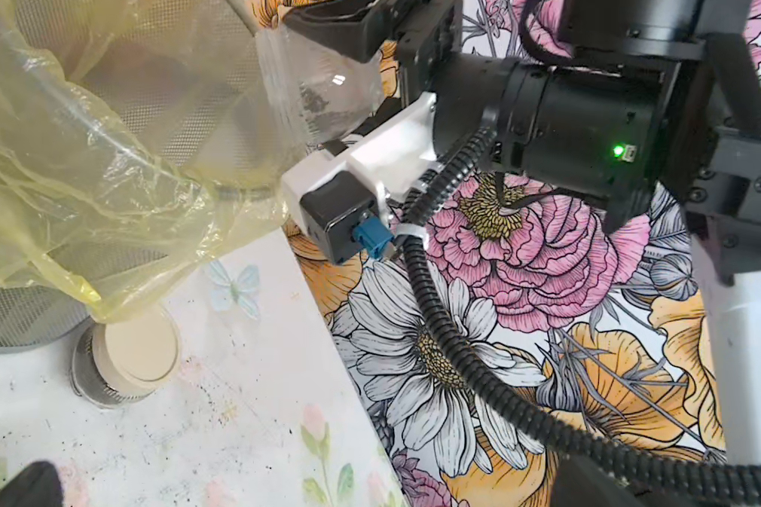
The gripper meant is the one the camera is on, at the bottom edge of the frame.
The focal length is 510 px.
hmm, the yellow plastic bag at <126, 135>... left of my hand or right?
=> left
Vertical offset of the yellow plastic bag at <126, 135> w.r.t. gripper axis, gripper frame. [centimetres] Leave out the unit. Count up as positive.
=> 0.4
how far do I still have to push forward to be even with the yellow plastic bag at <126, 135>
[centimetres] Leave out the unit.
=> 17.4
